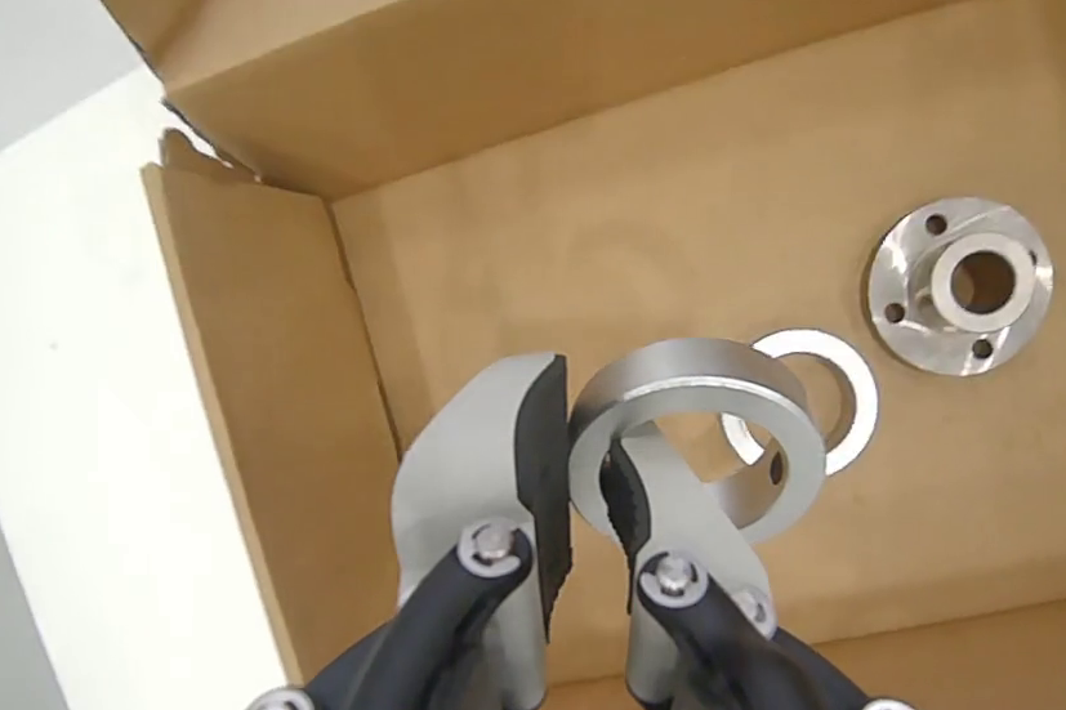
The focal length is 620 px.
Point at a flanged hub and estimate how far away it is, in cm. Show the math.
Pixel: (960, 284)
Opposite edges: (864, 287), (1053, 287)
Apparent size = 1053 - 864 = 189 px
Actual size ≈ 5.8 cm
Depth = focal length · actual size / apparent size = 620 · 5.8 / 189 = 19.0 cm
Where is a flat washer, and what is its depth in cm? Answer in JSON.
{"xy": [859, 400], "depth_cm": 19.4}
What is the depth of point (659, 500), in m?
0.107
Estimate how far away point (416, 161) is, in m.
0.219
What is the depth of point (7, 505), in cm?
27.7
